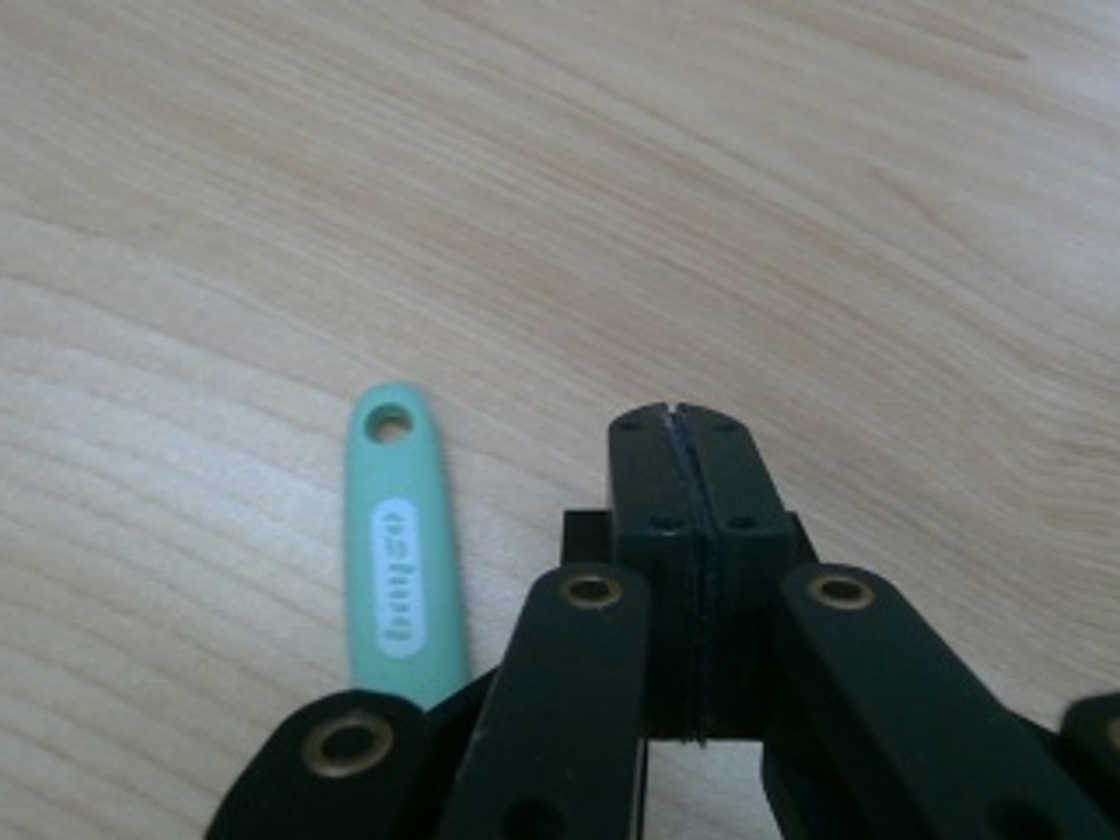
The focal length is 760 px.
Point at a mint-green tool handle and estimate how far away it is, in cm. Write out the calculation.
Location: (400, 544)
Edge pixels: (345, 548), (457, 541)
Apparent span = √((457 − 345)² + (548 − 541)²) = 112 px
True span ≈ 1.8 cm
Depth = focal length × true span / apparent span = 760 × 1.8 / 112 = 12.2 cm
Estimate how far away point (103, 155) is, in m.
0.153
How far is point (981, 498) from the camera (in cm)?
14.0
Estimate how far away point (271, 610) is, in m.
0.120
